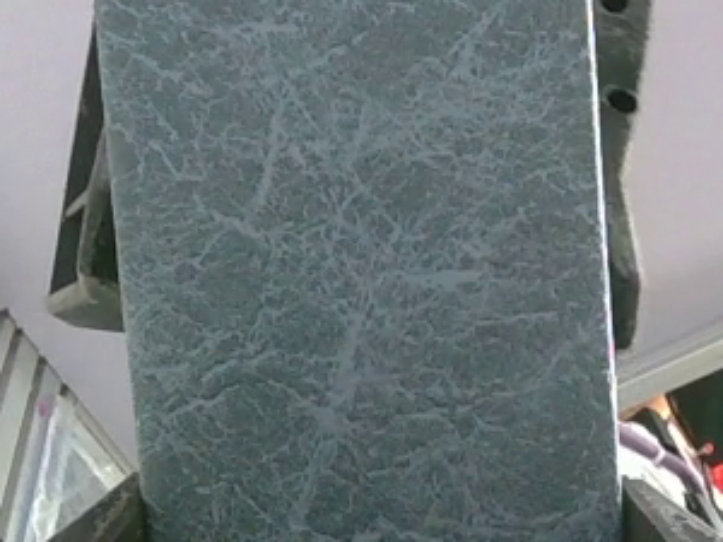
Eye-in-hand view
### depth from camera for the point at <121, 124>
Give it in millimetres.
The point at <121, 124> sits about 119 millimetres away.

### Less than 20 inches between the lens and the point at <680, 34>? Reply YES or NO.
NO

